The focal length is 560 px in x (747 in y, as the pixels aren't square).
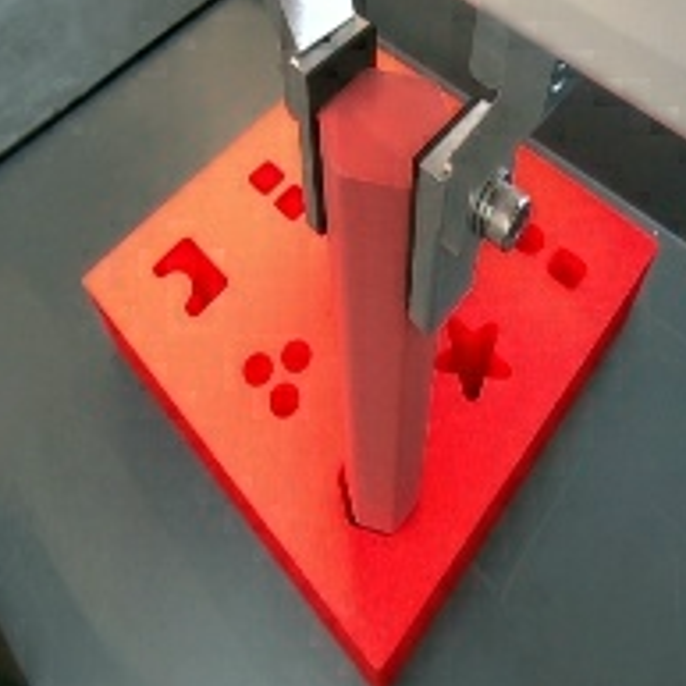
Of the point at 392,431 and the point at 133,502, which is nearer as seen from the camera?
the point at 392,431

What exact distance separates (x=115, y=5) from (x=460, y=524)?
0.436 meters

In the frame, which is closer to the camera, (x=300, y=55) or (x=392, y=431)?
(x=300, y=55)

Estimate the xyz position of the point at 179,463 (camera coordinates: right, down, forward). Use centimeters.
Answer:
(-9.3, 5.2, 31.5)

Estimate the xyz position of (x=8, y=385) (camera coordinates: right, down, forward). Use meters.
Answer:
(-0.208, 0.020, 0.347)

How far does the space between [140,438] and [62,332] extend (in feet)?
0.289

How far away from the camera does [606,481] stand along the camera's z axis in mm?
294

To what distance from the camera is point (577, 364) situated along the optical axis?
0.271 meters

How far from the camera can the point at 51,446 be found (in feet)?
1.070

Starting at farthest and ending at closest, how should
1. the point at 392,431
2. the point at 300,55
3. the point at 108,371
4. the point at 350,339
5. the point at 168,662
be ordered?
the point at 108,371, the point at 168,662, the point at 392,431, the point at 350,339, the point at 300,55

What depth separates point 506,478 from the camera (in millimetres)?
250

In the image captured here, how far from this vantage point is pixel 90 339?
1.176ft

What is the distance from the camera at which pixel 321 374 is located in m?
0.277

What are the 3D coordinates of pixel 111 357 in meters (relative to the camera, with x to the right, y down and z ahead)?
(-0.145, 0.007, 0.351)

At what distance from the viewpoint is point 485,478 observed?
0.813 feet

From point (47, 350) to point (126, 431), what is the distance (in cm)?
7.7

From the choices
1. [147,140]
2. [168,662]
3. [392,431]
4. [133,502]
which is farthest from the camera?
[147,140]

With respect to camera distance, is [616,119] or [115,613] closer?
[115,613]

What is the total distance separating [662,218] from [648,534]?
17.0cm

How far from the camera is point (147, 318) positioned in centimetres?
29.9

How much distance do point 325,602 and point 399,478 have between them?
5.6 cm

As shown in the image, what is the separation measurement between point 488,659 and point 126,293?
23.7cm

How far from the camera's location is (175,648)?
0.889 ft
